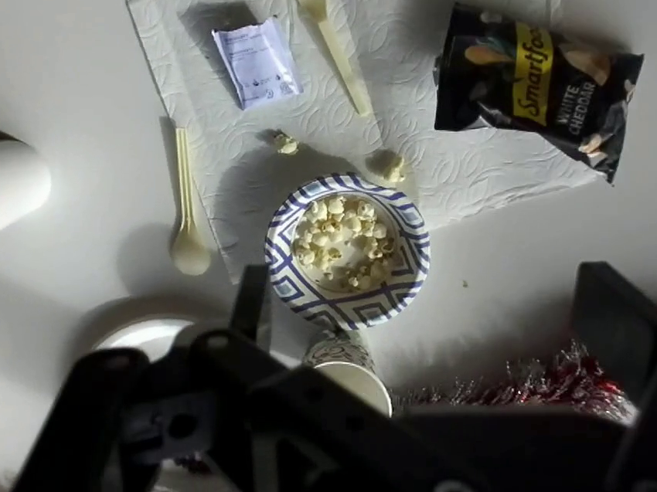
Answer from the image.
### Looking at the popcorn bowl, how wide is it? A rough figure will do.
148 mm.

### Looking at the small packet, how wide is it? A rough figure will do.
58 mm.

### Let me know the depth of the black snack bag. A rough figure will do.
447 mm.

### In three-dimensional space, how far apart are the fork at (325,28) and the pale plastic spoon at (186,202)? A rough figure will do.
208 mm.

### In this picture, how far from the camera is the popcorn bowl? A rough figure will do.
515 mm.

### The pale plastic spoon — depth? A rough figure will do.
547 mm.

